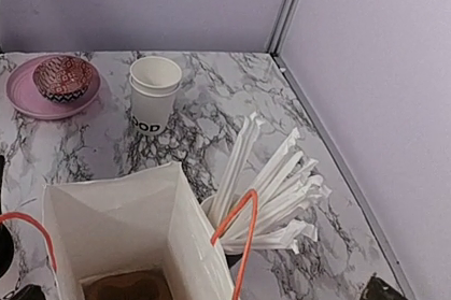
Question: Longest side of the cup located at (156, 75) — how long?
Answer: 14.4 centimetres

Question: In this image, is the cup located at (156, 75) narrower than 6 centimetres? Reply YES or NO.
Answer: NO

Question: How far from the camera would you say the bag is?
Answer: 34.5 centimetres

